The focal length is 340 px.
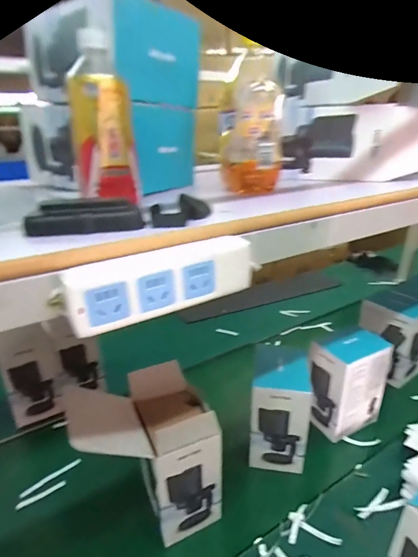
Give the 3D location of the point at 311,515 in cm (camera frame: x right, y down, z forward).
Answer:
(19.9, 46.3, 66.3)

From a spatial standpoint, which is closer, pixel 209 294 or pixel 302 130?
pixel 209 294

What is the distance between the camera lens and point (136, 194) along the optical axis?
1.364 feet

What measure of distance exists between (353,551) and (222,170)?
0.701m

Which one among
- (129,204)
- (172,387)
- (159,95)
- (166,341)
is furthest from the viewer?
(166,341)

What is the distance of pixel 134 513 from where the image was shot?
0.846 metres

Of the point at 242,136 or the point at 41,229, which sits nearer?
the point at 41,229

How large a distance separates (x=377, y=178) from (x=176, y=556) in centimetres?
100.3

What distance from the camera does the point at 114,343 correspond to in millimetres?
1044

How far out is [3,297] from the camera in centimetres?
26.0

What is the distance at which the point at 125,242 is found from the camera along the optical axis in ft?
0.993

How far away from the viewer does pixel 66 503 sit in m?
0.757

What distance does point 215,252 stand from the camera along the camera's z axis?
0.311m

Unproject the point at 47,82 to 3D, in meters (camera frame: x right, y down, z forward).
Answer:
(-0.233, -0.282, 0.492)

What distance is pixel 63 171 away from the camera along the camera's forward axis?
20.22 inches

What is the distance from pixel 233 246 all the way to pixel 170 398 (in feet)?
1.457

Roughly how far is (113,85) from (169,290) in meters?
0.225

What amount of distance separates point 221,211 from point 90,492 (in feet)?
2.431

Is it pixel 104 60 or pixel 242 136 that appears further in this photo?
pixel 242 136

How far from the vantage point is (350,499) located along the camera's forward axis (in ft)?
2.272

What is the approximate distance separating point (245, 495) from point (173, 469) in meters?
0.500

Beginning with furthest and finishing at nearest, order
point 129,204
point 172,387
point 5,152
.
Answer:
point 5,152 → point 172,387 → point 129,204

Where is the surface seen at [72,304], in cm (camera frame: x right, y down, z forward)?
(-10.5, 2.0, 26.1)
